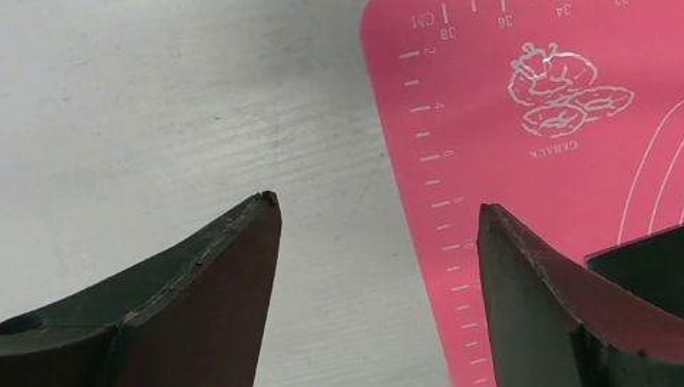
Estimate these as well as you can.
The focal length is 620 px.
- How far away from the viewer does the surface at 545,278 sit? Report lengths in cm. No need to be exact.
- 9 centimetres.
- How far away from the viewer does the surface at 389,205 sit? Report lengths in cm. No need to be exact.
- 22 centimetres.
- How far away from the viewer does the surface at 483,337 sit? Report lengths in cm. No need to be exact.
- 25 centimetres.
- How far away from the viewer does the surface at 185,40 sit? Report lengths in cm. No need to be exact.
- 20 centimetres.
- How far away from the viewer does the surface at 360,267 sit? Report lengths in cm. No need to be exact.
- 24 centimetres.
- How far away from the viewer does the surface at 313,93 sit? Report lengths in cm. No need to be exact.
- 21 centimetres.
